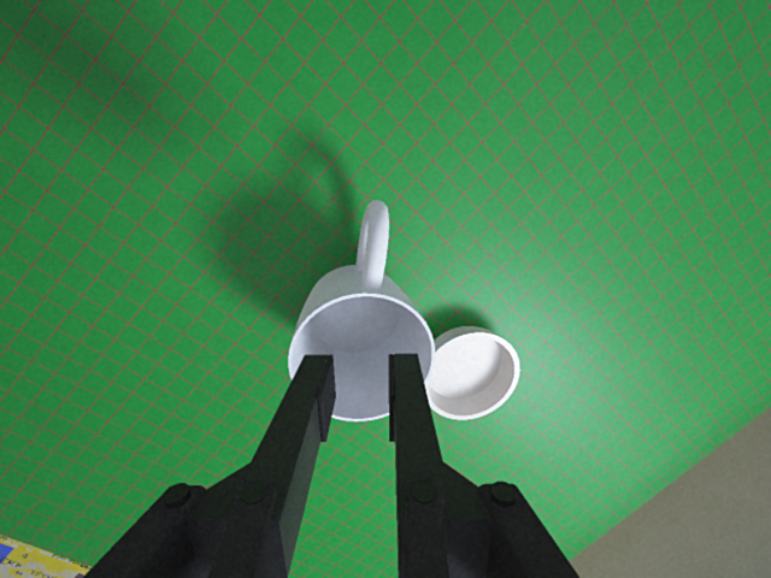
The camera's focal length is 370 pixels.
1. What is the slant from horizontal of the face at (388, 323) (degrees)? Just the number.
0
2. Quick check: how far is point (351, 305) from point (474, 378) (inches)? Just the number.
4.2
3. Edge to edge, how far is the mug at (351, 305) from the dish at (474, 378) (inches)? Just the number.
0.8
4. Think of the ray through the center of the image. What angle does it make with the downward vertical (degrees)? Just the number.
22
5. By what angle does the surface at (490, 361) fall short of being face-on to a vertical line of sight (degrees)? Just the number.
0
